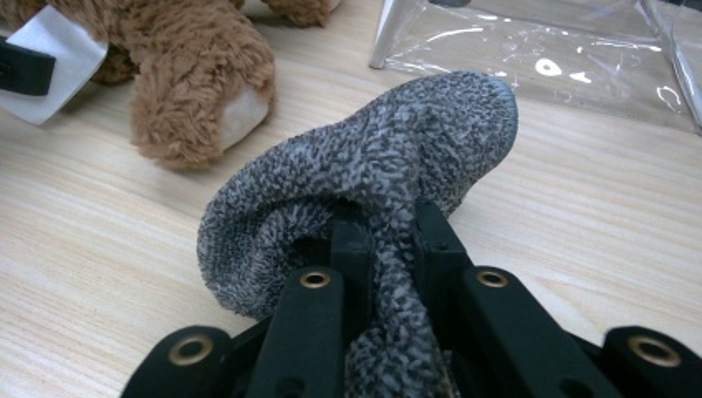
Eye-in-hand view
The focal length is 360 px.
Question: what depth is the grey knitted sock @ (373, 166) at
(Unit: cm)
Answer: 8.7 cm

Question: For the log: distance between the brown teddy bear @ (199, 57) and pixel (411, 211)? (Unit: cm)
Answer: 15.4 cm

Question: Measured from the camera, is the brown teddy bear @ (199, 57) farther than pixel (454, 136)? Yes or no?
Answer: yes

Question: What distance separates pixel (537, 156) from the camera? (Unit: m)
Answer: 0.234 m

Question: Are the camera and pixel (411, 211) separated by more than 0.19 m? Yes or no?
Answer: no

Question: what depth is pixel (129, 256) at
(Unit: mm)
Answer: 181 mm

